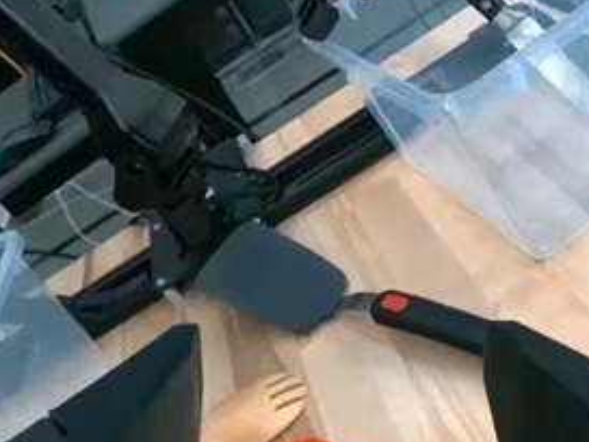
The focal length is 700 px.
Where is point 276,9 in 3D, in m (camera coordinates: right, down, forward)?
(-0.096, -1.090, 3.637)

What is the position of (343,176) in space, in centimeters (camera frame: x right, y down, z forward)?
(4.7, -4.3, 67.9)

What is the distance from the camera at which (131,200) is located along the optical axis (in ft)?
2.104

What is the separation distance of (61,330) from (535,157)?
1.351ft

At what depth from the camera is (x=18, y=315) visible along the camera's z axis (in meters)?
0.541

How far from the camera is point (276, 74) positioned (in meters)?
3.446

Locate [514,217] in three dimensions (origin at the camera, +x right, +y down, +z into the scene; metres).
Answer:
(0.140, -0.002, 0.448)

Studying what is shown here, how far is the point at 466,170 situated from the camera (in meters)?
0.452

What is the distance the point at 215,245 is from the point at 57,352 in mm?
170

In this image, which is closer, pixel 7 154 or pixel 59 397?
pixel 59 397

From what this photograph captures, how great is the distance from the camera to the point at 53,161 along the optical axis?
1.096m

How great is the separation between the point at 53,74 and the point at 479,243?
36.8 centimetres

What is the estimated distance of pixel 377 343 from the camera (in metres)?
0.492

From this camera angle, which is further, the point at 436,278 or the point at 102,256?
the point at 102,256

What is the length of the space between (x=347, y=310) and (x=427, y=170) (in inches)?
5.31

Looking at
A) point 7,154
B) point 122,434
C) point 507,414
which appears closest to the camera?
point 122,434

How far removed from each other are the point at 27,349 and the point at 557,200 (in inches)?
15.82

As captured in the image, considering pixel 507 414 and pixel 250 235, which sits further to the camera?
pixel 250 235

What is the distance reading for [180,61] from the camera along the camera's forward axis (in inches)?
41.24

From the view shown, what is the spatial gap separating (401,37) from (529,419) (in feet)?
1.942

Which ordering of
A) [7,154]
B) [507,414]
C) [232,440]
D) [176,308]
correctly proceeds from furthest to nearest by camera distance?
[7,154], [176,308], [232,440], [507,414]

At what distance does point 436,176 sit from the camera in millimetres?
563

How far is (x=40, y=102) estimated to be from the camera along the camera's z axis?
49.10 inches
